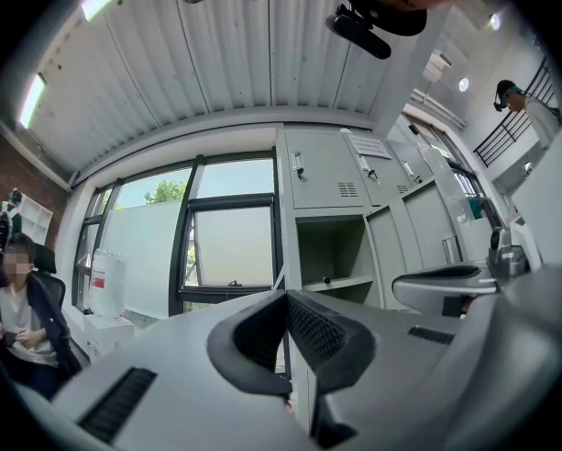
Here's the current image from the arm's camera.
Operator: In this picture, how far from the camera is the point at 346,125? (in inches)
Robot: Approximately 51.6 in.
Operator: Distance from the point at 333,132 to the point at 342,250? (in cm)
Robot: Roughly 59.6 cm.
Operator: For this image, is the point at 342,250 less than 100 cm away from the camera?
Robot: yes
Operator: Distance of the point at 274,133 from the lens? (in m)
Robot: Around 1.303 m.
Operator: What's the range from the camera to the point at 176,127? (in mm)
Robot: It's 1155 mm away.
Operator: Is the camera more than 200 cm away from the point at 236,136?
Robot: no
